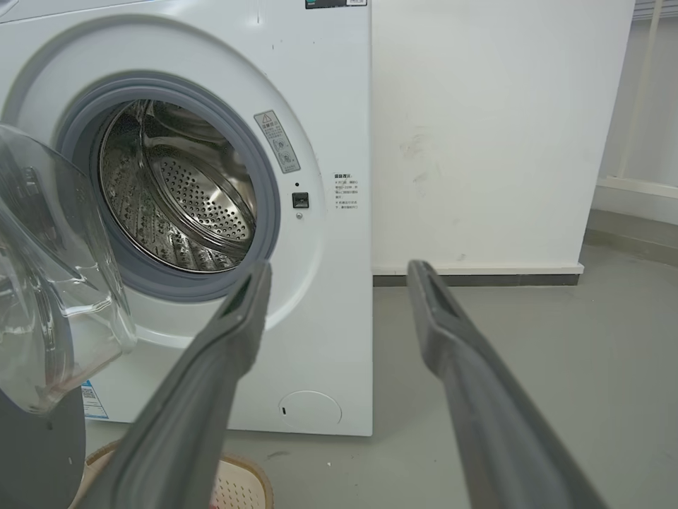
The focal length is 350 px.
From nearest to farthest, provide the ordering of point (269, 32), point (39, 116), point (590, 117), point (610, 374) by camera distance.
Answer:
point (269, 32) → point (39, 116) → point (610, 374) → point (590, 117)

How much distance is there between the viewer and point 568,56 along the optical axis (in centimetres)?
87.0

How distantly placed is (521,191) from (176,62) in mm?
952

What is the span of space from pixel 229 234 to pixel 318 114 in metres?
0.578

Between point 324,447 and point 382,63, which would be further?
point 382,63

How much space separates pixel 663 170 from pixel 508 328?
3.513ft

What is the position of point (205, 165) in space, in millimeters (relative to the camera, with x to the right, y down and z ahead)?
(-329, -218, 851)

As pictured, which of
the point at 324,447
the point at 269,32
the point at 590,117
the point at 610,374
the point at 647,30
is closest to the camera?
the point at 269,32

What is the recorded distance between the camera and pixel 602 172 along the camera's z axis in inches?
57.92

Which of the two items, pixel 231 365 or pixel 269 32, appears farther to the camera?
pixel 269 32

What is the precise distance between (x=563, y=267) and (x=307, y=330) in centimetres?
95.4

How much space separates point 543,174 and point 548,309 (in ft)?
1.294

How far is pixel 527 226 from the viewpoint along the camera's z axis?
106.8cm

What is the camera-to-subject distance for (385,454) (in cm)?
65.1

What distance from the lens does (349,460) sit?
642mm

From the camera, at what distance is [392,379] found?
82.0 centimetres

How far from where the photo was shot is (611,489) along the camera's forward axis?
571 mm

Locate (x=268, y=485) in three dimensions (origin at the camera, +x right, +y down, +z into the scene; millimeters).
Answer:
(-94, 303, 453)

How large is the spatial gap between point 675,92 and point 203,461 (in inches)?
73.00

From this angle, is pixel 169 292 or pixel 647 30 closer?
pixel 169 292

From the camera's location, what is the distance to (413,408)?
2.439 ft

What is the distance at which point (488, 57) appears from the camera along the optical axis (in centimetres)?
88.4

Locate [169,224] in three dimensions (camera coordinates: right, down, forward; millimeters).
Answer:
(-420, -74, 853)
